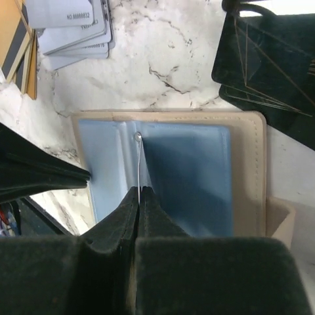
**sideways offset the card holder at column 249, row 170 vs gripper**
Right by 5.1 cm.

